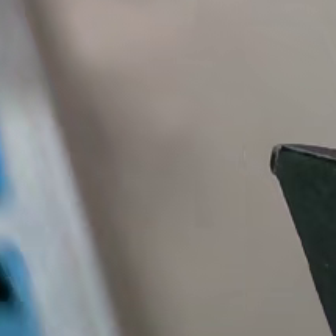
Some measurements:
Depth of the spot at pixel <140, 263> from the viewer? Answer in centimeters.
Around 13.7 centimeters.
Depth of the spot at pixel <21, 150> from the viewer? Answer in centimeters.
Around 12.5 centimeters.
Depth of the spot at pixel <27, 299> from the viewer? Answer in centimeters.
Around 10.8 centimeters.
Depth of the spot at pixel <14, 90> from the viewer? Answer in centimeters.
Around 13.4 centimeters.
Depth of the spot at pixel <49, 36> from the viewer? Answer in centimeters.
Around 17.7 centimeters.
